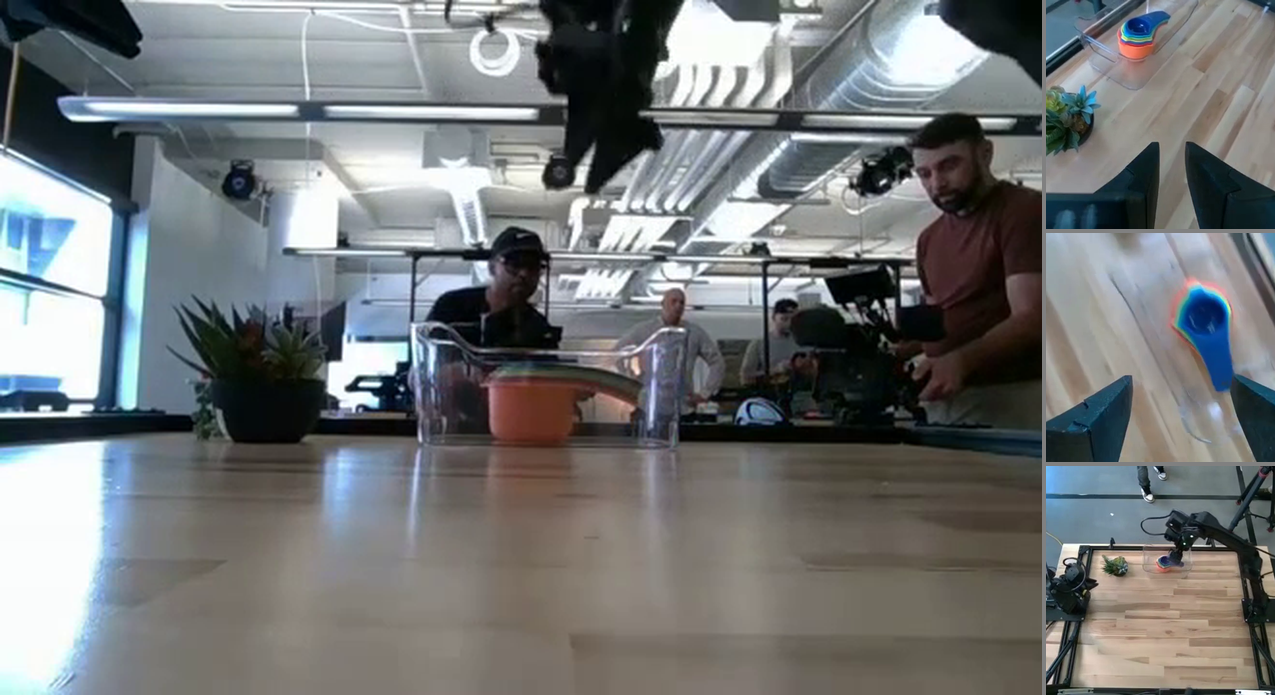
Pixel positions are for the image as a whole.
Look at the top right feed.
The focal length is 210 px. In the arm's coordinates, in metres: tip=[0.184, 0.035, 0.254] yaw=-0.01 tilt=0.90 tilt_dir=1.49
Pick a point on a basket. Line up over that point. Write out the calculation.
Basket: pixel (1123, 78)
Where the gripper would land: (1146, 213)
Error right in the picture: about -0.062 m
Error up in the picture: about 0.277 m
Picture right, in the arm's axes = (cos(yaw), sin(yaw)) = (cos(-0.01), sin(-0.01)) = (1.000, -0.010)
Picture up, in the arm's axes = (-sin(yaw), cos(yaw)) = (0.010, 1.000)
Move = error right * picture right + error up * picture up = -0.062 * (1.000, -0.010) + 0.277 * (0.010, 1.000) = (-0.059, 0.278) m
New position = tip + move = (0.184, 0.035) + (-0.059, 0.278) = (0.125, 0.313) m
Distance to move = sqrt((-0.059)^2 + 0.278^2) = 0.284 m
Already lined up (within 0.02 m)? 0.284 >= 0.02, so no
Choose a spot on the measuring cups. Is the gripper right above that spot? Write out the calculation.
Measuring cups: pixel (1136, 38)
Where the gripper would land: (1146, 213)
Error right in the picture: about -0.035 m
Error up in the picture: about 0.327 m
Picture right, in the arm's axes = (cos(yaw), sin(yaw)) = (cos(-0.01), sin(-0.01)) = (1.000, -0.010)
Picture up, in the arm's axes = (-sin(yaw), cos(yaw)) = (0.010, 1.000)
Move = error right * picture right + error up * picture up = -0.035 * (1.000, -0.010) + 0.327 * (0.010, 1.000) = (-0.032, 0.327) m
New position = tip + move = (0.184, 0.035) + (-0.032, 0.327) = (0.152, 0.362) m
Distance to move = sqrt((-0.032)^2 + 0.327^2) = 0.329 m
Lined up (within 0.02 m)? 0.329 >= 0.02, so no
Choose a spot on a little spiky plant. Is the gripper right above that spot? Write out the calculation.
Little spiky plant: pixel (1055, 124)
Where the gripper would land: (1146, 213)
Error right in the picture: about -0.137 m
Error up in the picture: about 0.100 m
Picture right, in the arm's axes = (cos(yaw), sin(yaw)) = (cos(-0.01), sin(-0.01)) = (1.000, -0.010)
Picture up, in the arm's axes = (-sin(yaw), cos(yaw)) = (0.010, 1.000)
Move = error right * picture right + error up * picture up = -0.137 * (1.000, -0.010) + 0.100 * (0.010, 1.000) = (-0.136, 0.101) m
New position = tip + move = (0.184, 0.035) + (-0.136, 0.101) = (0.048, 0.136) m
Distance to move = sqrt((-0.136)^2 + 0.101^2) = 0.169 m
Lined up (within 0.02 m)? 0.169 >= 0.02, so no
